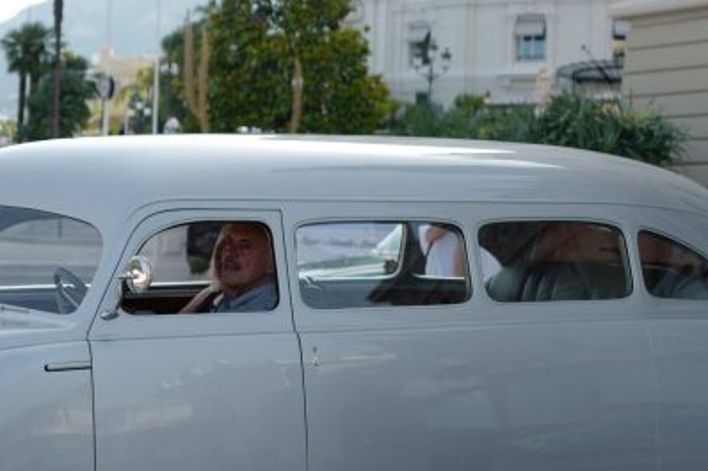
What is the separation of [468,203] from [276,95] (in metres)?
36.3

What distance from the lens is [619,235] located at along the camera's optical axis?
5183mm

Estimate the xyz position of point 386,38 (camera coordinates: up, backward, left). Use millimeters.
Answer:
(10155, -71496, -1694)

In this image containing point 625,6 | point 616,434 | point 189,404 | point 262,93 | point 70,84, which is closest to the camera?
point 189,404

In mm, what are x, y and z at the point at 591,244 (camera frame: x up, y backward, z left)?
(-33, -5109, -875)

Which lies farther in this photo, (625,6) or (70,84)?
(70,84)

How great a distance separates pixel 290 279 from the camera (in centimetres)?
443

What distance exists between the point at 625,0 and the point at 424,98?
44916 mm

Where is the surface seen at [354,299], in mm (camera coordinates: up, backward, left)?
(-212, -4596, -3)

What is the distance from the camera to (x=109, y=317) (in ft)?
13.6

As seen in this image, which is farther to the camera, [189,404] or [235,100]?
[235,100]

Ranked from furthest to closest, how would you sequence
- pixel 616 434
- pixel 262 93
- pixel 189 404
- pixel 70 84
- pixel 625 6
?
1. pixel 70 84
2. pixel 262 93
3. pixel 625 6
4. pixel 616 434
5. pixel 189 404

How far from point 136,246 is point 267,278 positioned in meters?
0.45

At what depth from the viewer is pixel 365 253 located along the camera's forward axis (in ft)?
15.4

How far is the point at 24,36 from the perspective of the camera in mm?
72762

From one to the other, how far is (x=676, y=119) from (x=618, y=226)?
1862cm

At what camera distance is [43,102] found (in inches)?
2895

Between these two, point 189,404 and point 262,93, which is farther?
point 262,93

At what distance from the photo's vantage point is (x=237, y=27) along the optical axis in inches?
1638

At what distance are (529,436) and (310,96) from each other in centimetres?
3717

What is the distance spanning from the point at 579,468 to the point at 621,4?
20.0 m

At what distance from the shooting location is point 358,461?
4.38 m

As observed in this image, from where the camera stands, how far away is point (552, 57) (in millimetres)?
67661
